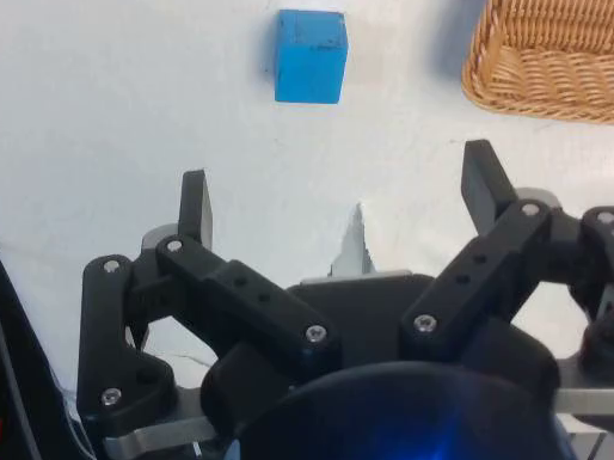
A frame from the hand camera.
Query: Let's figure out how wide the blue block is.
Result: 5.2 centimetres.
